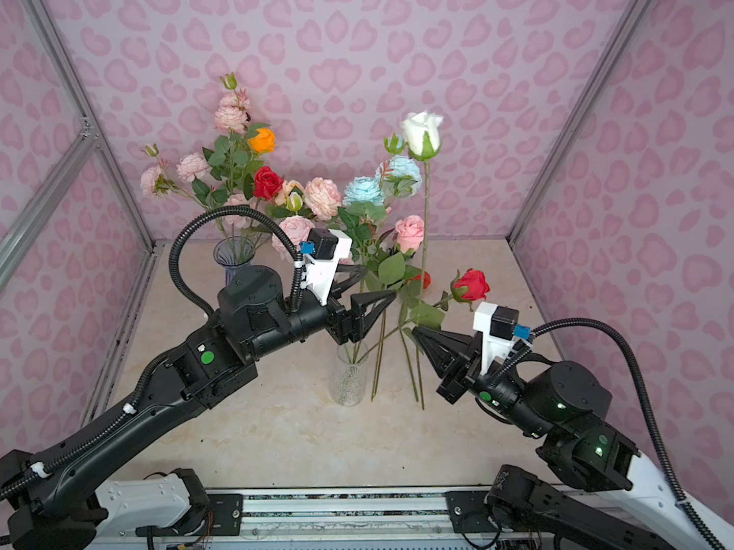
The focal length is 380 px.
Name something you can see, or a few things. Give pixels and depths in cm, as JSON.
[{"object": "orange rose stem", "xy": [234, 160], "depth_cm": 85.7}, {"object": "pink peony branch with bud", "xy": [156, 180], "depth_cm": 85.5}, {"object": "peach rose stem", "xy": [288, 186], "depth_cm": 71.3}, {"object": "striped pink peony branch", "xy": [322, 196], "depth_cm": 67.9}, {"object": "small pink peony sprig", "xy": [232, 113], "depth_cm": 79.6}, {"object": "left aluminium frame strut", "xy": [87, 106], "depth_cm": 90.6}]
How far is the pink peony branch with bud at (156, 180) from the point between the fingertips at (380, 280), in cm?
58.3
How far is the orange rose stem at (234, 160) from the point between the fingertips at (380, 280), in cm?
49.0
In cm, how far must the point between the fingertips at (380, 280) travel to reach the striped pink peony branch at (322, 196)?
21.3
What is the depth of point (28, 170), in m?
0.768
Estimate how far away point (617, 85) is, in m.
0.850
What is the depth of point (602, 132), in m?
0.900
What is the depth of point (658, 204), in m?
0.767
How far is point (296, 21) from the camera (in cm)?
81.2
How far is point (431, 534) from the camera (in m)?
0.725
